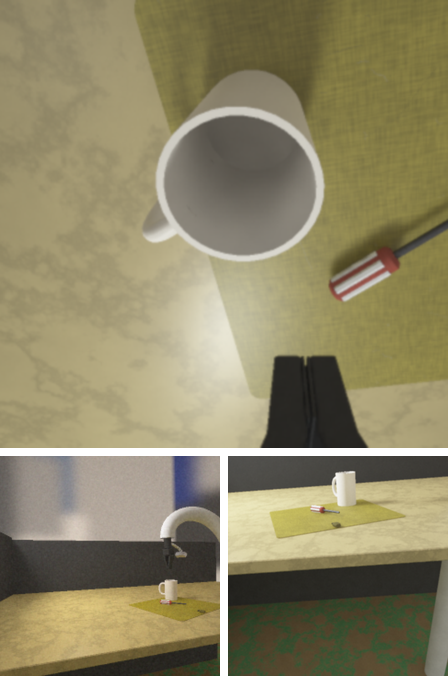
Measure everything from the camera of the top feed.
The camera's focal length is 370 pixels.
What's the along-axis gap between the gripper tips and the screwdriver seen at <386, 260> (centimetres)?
14.9 centimetres
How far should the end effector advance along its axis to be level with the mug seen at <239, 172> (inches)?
6.4 inches
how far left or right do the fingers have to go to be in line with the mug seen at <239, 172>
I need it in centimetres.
left 2.9 centimetres
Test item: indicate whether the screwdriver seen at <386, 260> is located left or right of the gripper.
right
